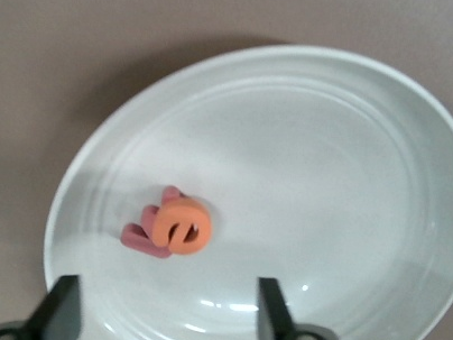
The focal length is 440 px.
lateral gap from the fingertips to the plate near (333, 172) (centimeters; count right as positive):
7.4
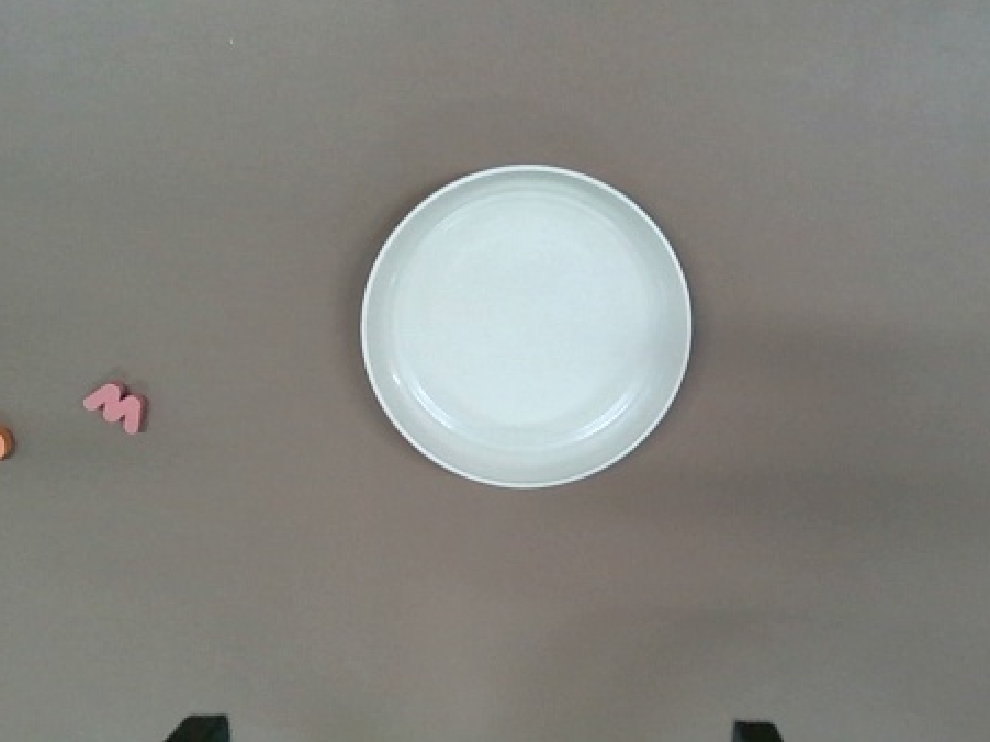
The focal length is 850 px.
lateral gap from the fingertips to the plate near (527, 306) (centimeters; count right as positive):
0.4
